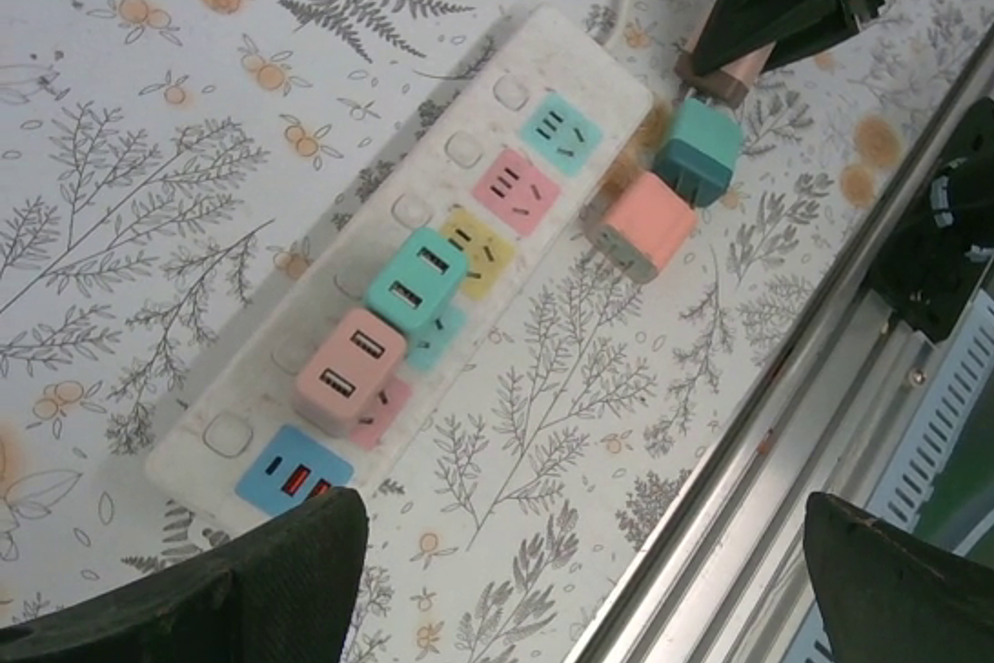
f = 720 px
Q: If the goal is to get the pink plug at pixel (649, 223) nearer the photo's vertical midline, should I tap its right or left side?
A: Right
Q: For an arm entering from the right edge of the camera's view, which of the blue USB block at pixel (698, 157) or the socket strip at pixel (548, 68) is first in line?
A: The blue USB block
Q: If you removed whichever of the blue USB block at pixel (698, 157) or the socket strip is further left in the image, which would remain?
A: The blue USB block
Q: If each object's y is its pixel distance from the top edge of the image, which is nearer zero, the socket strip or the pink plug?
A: The socket strip
